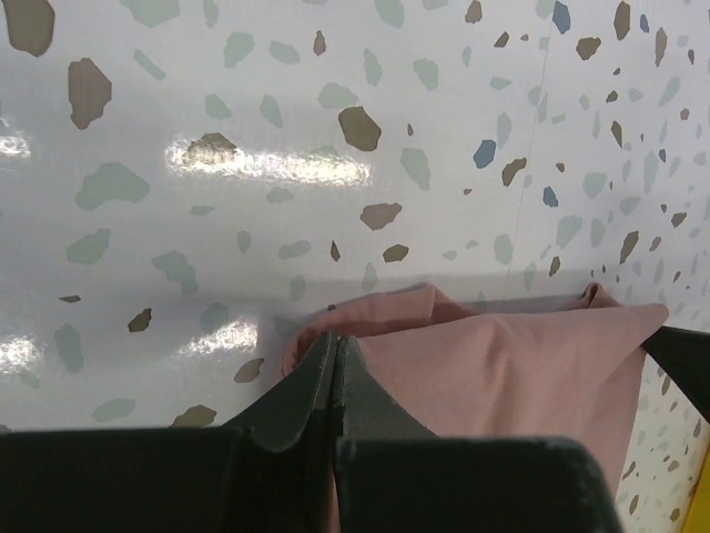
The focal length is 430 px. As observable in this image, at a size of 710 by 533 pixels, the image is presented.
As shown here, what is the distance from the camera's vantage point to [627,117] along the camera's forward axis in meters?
0.26

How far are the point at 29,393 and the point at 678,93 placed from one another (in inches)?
14.94

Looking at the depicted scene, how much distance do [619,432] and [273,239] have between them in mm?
243

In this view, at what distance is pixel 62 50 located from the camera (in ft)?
0.42

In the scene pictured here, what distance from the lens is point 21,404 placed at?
0.15 m

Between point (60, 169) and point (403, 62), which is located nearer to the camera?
point (60, 169)

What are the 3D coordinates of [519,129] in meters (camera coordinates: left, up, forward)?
(-0.081, 0.072, 0.222)

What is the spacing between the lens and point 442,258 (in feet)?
0.71

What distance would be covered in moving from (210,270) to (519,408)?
0.15m

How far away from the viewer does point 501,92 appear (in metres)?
0.21

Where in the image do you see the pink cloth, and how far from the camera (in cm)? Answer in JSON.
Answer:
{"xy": [509, 379], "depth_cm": 19.9}

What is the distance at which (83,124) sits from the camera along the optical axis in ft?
0.45

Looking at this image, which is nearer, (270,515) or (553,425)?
(270,515)

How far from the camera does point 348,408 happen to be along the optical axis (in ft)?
0.27

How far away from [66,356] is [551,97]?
250mm

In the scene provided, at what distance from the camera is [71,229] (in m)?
0.14

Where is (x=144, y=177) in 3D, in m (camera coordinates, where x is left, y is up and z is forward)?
(0.075, 0.032, 0.148)

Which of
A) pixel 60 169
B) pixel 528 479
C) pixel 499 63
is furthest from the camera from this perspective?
pixel 499 63
